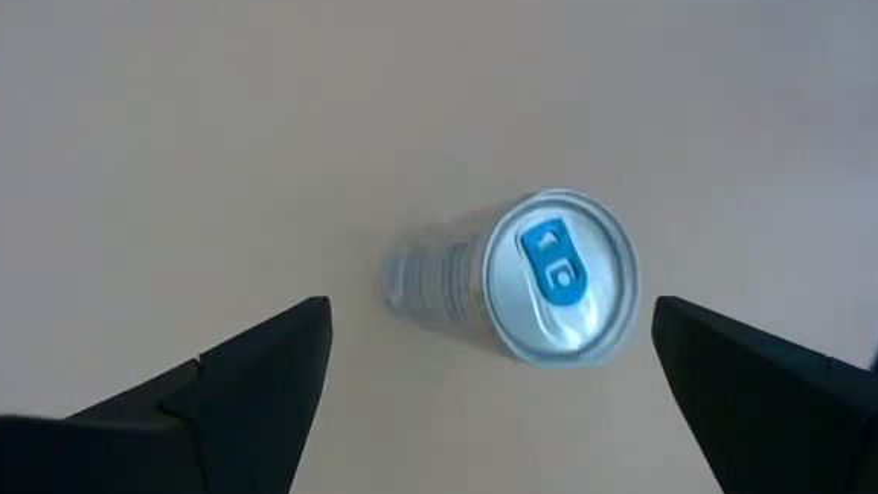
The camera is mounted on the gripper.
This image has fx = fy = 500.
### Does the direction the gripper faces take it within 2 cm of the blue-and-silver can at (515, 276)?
yes

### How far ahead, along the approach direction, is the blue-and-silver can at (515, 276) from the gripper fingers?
2.9 cm

